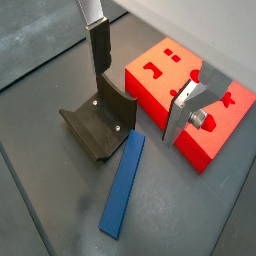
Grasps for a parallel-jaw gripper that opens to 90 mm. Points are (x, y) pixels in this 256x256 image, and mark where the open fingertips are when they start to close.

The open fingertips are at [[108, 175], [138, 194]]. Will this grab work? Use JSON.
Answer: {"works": true}

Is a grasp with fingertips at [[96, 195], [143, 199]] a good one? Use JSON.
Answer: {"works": true}

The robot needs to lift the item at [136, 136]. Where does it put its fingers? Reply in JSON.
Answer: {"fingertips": [[111, 173], [138, 186]]}

